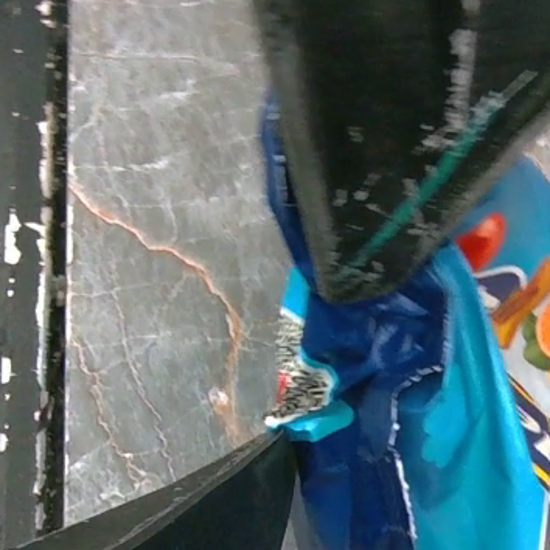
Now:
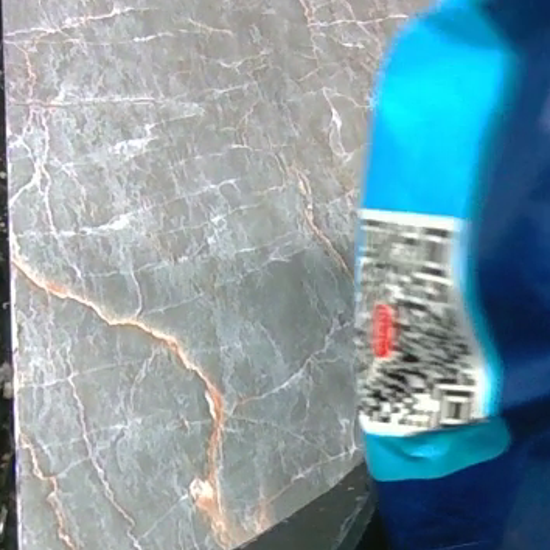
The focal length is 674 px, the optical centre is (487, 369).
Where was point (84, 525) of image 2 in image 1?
[120, 416]
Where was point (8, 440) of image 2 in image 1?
[60, 340]
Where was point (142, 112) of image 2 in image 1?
[185, 69]
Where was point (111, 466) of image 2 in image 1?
[144, 369]
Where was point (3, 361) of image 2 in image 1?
[59, 272]
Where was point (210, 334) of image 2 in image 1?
[233, 266]
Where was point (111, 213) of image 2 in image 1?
[154, 154]
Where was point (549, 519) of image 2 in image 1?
moved
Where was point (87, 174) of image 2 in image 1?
[136, 119]
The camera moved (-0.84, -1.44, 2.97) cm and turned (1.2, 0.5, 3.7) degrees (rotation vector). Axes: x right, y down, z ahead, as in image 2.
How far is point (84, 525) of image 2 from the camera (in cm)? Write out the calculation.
Match in image 1: (120, 416)
Lens distortion: small
With the camera's turn undone = (120, 416) rotated by (-1.2, -0.5, -3.7) degrees = (116, 454)
Shift in y = 454 - 525 = -71 px
Pixels from centre = 454 - 369 = 85 px
Depth = (focal length * move down - pixels from centre * move ahead) / shift = (674 * (-1.44) - 85 * 2.97) / (-71) = (-970.56 - 252.45) / (-71) = -1223.01 / (-71) = 17.2 cm
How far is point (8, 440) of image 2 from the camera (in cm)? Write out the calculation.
Match in image 1: (60, 340)
Lens distortion: too large to triangulate
Depth ~ 16.4 cm
